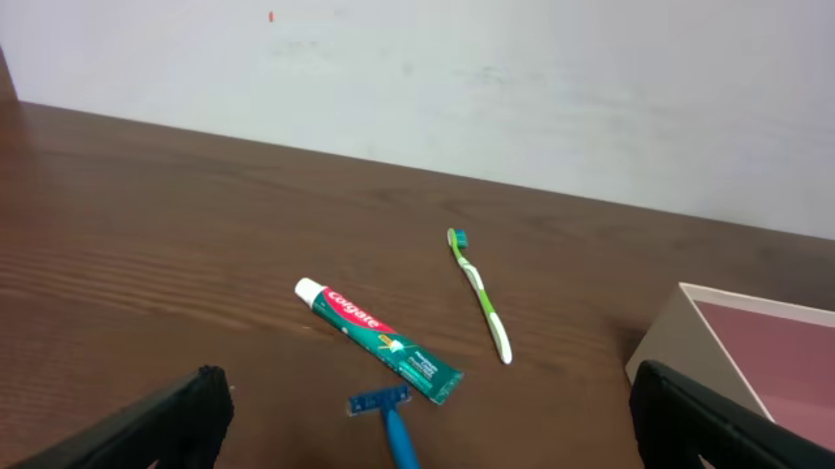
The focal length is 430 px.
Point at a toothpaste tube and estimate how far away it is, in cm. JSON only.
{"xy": [433, 377], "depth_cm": 29.2}
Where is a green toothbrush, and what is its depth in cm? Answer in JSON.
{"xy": [457, 236], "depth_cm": 45.3}
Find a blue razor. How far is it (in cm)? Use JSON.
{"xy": [381, 399], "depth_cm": 28.0}
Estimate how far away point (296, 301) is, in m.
0.348
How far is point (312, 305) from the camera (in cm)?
33.3
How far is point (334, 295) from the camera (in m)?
0.331
